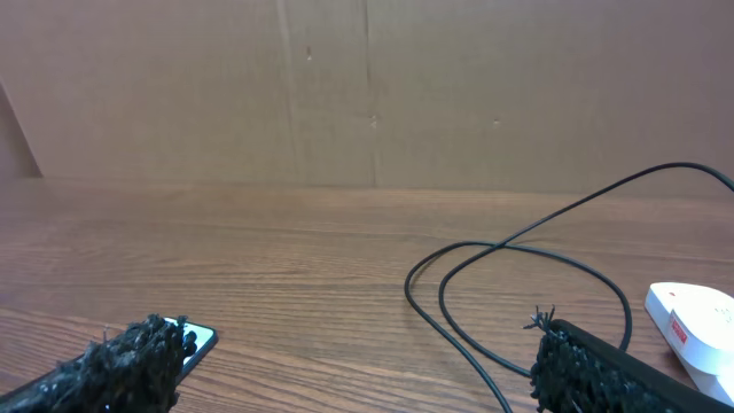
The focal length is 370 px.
The vector from point (x=643, y=24) to the brown cardboard wall at (x=367, y=92) has a length of 37.8 centimeters.
From the lens, the brown cardboard wall at (x=367, y=92) is about 59.7 centimeters away.
Measured from the camera, the closer of point (x=632, y=70) and point (x=98, y=208) is point (x=632, y=70).
Of point (x=561, y=314) and point (x=716, y=65), the one with the larger depth is point (x=716, y=65).
Of the pair point (x=252, y=182) and point (x=643, y=24), the one farther out is point (x=252, y=182).
Judging by eye, point (x=157, y=77) is 68.3 centimeters from the camera.
